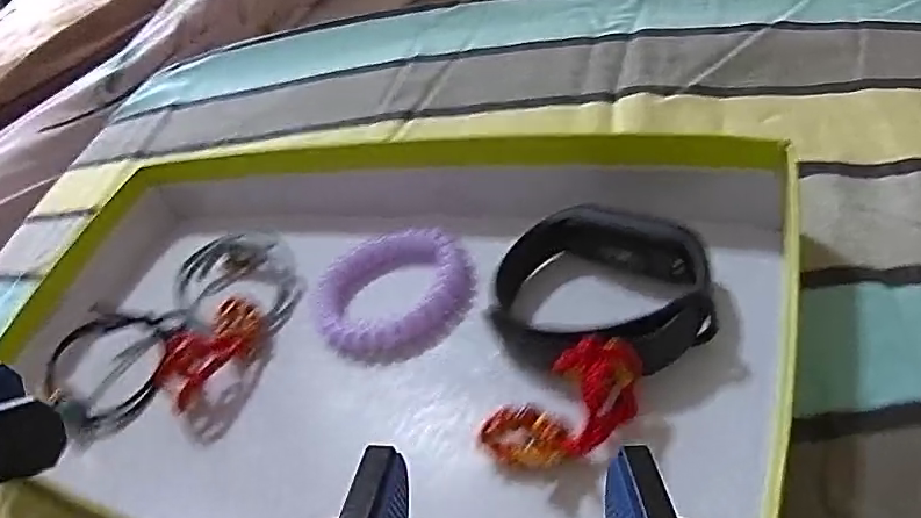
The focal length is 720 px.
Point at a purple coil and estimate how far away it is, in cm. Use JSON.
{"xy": [405, 335], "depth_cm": 21.8}
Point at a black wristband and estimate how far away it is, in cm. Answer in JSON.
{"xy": [625, 240], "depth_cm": 20.9}
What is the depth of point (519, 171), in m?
0.24
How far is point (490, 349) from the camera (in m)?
0.21
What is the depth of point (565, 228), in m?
0.22
